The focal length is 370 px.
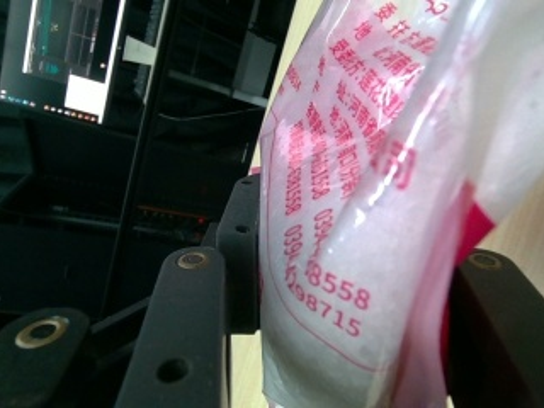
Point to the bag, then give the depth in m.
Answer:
(335, 255), 0.065 m

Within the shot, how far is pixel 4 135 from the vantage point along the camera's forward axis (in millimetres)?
1855

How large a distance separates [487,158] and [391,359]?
37 millimetres

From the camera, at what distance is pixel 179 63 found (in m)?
1.756

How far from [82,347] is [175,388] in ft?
0.067

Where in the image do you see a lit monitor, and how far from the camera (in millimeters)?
(63, 51), 1596 millimeters

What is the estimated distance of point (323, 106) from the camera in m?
0.089

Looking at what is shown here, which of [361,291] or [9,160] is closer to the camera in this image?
[361,291]

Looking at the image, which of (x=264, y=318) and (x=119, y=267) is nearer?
(x=264, y=318)

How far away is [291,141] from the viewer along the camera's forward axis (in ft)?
0.300

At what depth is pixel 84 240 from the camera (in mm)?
1546

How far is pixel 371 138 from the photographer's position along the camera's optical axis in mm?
75

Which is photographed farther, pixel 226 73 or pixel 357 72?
pixel 226 73

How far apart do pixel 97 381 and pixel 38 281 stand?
1.731 meters

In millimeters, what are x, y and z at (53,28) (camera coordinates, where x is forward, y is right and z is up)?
(1566, -900, 729)

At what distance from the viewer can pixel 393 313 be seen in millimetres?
60

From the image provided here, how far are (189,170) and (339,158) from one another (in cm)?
174.9

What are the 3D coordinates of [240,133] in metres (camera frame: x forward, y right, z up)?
(1.950, -0.161, 0.371)

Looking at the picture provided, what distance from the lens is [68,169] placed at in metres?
1.818
